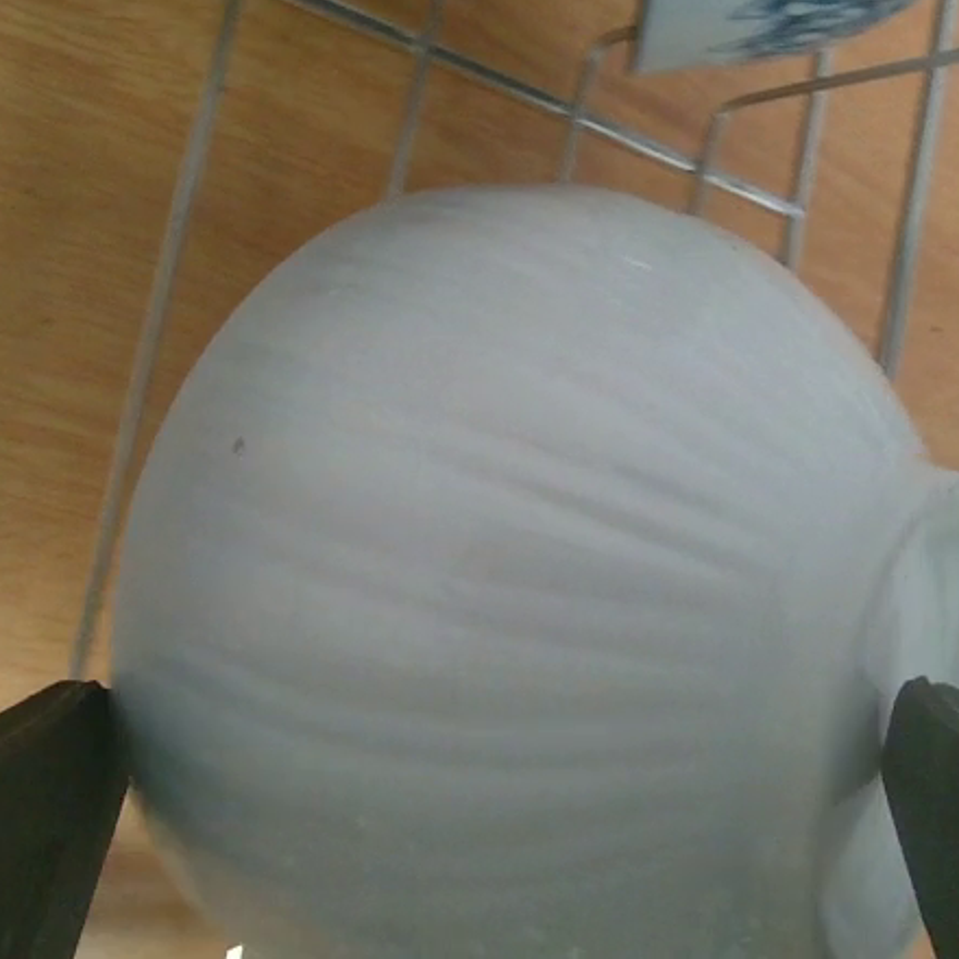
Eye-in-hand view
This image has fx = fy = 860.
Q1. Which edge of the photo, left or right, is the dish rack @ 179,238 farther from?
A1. right

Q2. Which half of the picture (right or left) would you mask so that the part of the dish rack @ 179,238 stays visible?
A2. right

